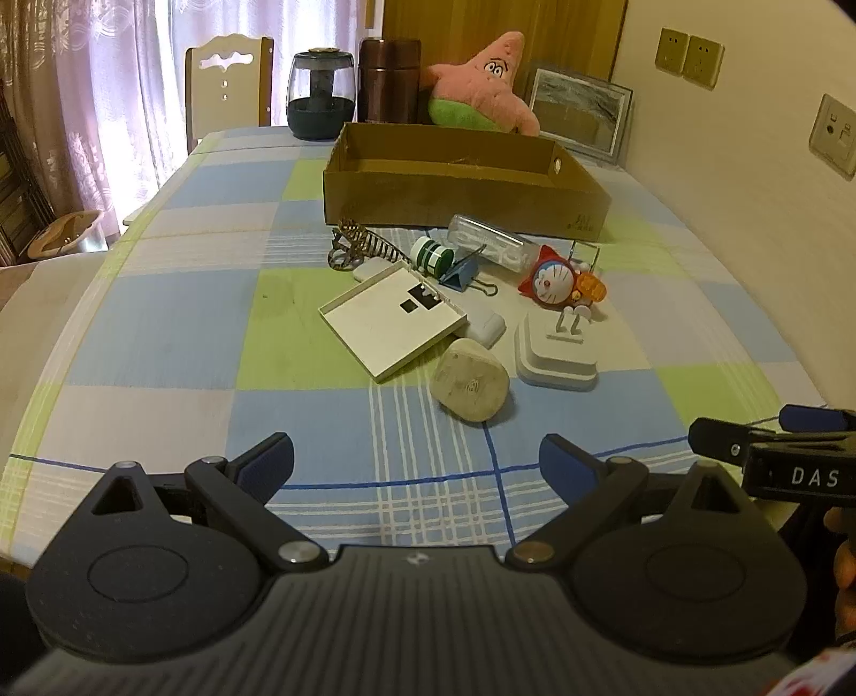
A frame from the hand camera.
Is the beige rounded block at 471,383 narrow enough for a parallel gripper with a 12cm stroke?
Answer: yep
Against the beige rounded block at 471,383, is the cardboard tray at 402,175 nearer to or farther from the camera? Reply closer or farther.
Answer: farther
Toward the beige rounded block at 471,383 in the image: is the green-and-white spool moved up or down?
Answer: down
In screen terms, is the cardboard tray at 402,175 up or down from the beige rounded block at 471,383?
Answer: up
